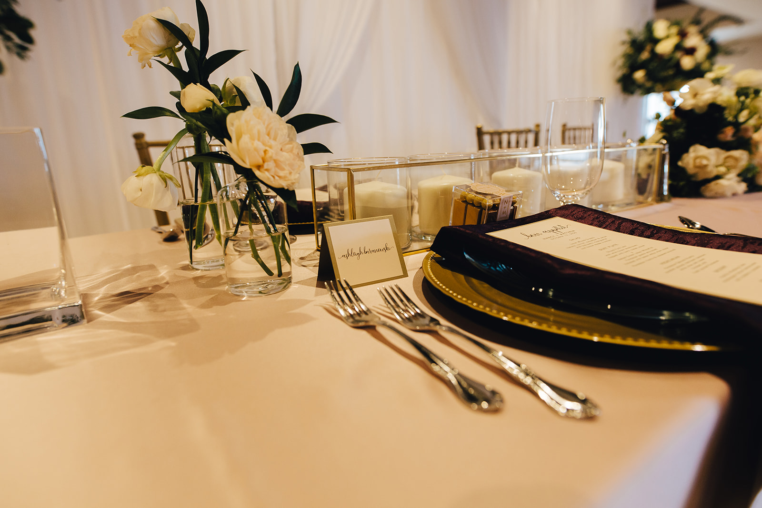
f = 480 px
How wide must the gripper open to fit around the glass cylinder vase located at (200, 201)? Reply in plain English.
The glass cylinder vase located at (200, 201) is approximately 7.3 centimetres in width.
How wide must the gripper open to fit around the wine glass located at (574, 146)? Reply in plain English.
The wine glass located at (574, 146) is approximately 7.9 centimetres in width.
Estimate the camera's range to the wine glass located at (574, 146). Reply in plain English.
The wine glass located at (574, 146) lies at roughly 65.2 centimetres from the camera.
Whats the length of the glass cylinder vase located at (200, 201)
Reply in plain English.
The true length of the glass cylinder vase located at (200, 201), not its pixel size, is 16.4 centimetres.
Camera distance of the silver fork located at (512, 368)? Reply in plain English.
The camera depth at the silver fork located at (512, 368) is 33.4 centimetres.
